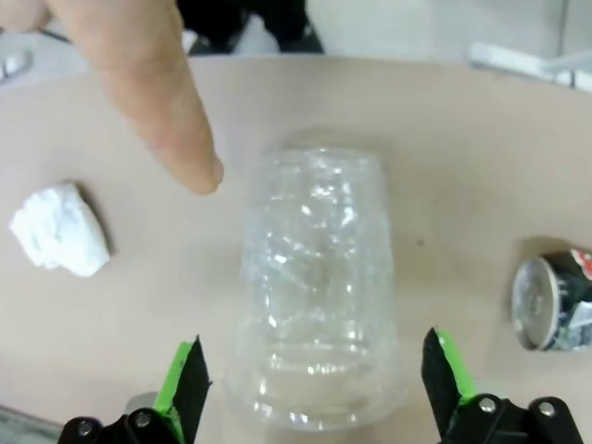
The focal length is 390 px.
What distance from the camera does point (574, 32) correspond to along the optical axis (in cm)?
87.4

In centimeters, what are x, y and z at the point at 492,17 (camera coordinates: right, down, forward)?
(53.2, -56.1, 89.7)

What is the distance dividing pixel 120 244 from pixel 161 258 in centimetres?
2.8

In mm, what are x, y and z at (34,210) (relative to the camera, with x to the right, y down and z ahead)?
(-148, -8, 193)

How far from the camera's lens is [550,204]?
0.648ft

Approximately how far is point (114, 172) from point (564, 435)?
23.9 cm

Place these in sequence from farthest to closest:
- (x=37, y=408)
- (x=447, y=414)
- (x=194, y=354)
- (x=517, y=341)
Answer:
(x=37, y=408) > (x=517, y=341) > (x=194, y=354) > (x=447, y=414)

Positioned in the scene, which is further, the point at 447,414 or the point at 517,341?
the point at 517,341

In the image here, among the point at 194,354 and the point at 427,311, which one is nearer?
the point at 194,354

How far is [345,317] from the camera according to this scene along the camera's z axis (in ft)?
0.702

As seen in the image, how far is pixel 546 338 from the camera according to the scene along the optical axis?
16.6 centimetres

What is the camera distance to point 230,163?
0.210m

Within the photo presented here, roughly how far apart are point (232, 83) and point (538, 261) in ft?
0.618

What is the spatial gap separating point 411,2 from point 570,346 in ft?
3.270

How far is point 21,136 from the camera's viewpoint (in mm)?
217

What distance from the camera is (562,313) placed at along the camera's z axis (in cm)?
16.1

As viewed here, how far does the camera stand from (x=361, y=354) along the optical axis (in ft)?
0.718

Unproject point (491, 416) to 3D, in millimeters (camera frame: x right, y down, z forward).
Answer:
(51, 49, 85)

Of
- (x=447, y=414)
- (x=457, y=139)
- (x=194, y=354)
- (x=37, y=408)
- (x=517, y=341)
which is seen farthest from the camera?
(x=37, y=408)

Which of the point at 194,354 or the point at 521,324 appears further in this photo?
the point at 521,324

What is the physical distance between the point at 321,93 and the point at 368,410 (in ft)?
0.630

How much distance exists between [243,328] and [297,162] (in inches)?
3.97

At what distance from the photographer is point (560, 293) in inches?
6.42
